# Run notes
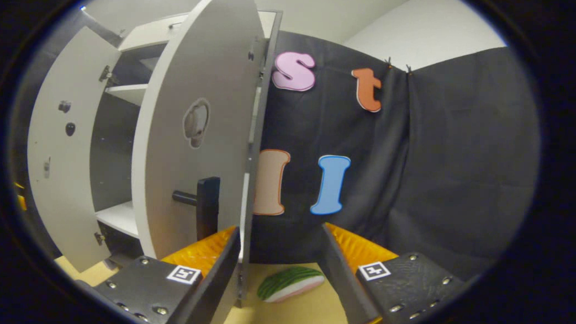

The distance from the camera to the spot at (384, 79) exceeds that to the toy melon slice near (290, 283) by 29 cm.
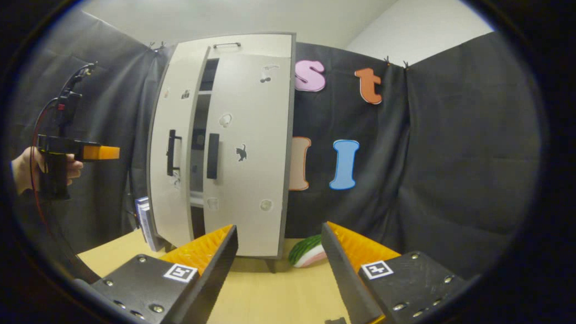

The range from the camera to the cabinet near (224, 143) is 51 cm.
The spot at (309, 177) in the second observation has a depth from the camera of 96 cm.
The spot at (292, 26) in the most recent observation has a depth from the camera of 153 cm.
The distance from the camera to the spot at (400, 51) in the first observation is 91 cm.
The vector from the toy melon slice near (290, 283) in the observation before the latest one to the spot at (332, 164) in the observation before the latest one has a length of 59 cm.
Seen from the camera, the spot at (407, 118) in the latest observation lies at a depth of 96 cm.
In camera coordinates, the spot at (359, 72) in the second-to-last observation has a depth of 76 cm.
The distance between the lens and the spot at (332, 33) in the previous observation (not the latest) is 154 cm.
